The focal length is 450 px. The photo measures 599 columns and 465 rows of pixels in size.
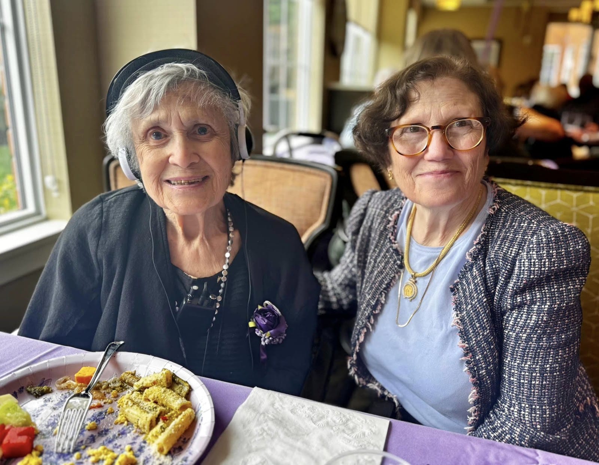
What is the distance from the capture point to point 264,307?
832mm

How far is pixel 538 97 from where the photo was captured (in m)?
6.14

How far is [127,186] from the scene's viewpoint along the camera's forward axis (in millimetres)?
849

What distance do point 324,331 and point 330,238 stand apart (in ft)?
0.78

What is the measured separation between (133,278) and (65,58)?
455 millimetres

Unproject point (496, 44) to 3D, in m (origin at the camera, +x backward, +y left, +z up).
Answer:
(-10.34, -4.57, 4.35)

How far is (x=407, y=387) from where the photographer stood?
95cm

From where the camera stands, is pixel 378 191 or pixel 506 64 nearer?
pixel 378 191

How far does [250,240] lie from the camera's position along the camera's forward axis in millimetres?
833

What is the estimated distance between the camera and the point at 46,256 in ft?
2.87

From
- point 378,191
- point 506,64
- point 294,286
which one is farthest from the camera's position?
point 506,64

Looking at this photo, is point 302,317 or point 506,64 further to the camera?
point 506,64

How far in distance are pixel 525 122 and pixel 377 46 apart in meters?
8.17

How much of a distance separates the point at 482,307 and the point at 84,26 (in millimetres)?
915

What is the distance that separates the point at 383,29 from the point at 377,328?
27.9 ft

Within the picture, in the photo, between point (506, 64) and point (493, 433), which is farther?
point (506, 64)

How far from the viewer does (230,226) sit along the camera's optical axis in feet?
2.72

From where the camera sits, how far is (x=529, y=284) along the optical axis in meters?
0.79

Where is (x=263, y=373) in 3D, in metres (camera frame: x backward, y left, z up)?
(-0.85, 0.07, -0.27)

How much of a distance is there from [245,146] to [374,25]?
7942 mm

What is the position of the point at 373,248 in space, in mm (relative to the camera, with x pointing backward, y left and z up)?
(-1034, -170, -37)

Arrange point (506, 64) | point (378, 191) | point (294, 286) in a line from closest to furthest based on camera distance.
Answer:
1. point (294, 286)
2. point (378, 191)
3. point (506, 64)

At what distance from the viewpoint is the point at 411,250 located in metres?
0.97
